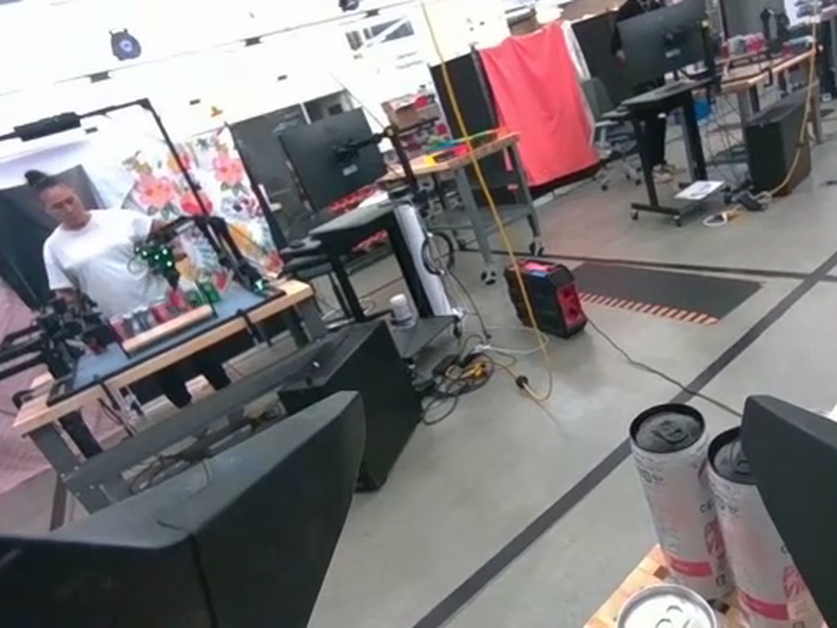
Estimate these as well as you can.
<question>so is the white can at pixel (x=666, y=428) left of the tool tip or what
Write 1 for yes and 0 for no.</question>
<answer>0</answer>
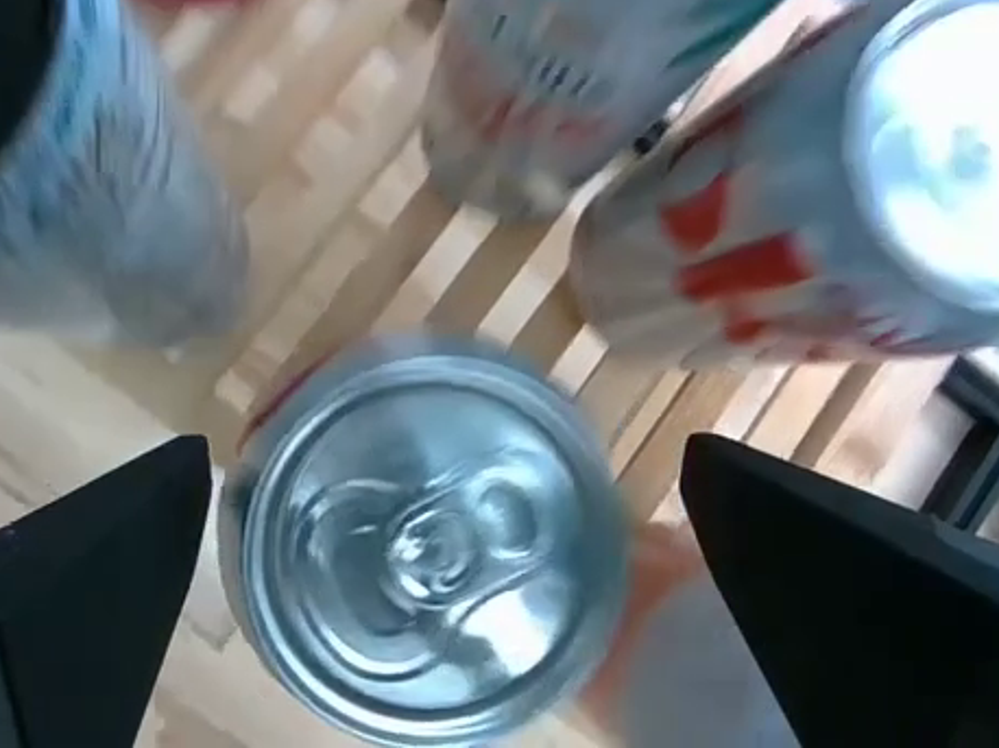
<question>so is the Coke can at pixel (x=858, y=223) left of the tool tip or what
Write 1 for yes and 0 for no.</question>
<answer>0</answer>
